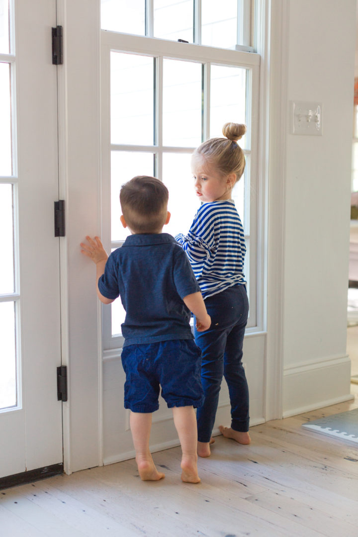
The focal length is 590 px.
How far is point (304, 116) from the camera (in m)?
2.594
